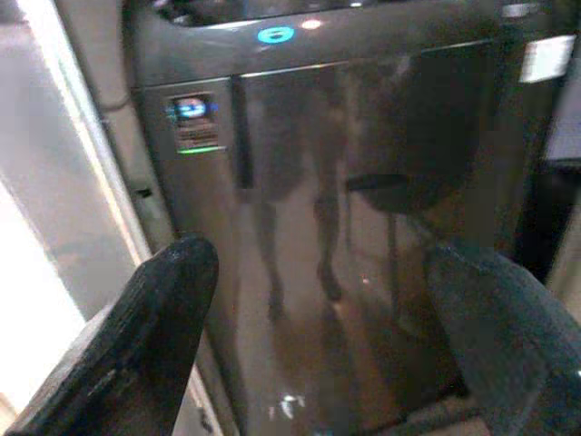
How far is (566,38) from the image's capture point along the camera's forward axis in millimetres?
426

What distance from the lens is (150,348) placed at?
64mm

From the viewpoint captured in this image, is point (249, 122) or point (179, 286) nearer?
point (179, 286)

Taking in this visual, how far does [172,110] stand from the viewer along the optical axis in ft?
1.153

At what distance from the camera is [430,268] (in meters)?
0.098

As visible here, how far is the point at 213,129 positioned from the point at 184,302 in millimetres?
318

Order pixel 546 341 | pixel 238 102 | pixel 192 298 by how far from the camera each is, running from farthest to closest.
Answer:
pixel 238 102
pixel 192 298
pixel 546 341

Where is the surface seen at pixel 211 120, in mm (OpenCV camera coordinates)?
(-82, -96, 366)

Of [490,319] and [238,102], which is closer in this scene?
[490,319]

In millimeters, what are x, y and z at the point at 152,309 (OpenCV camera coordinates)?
(-25, 16, 66)

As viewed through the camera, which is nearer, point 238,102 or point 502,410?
point 502,410

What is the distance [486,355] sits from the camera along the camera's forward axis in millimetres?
73

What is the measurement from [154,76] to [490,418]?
351 millimetres

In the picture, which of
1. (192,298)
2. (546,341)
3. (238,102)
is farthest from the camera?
(238,102)

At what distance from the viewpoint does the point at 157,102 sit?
0.344 meters

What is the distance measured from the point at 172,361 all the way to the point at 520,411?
0.207 feet

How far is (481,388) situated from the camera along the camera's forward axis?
0.245ft

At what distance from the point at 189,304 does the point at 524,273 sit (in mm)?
69

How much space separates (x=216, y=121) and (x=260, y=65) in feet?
0.223

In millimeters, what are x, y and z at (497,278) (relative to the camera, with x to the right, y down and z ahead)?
(41, 12, 73)

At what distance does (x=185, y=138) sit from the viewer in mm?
367

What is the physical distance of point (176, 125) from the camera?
0.359m
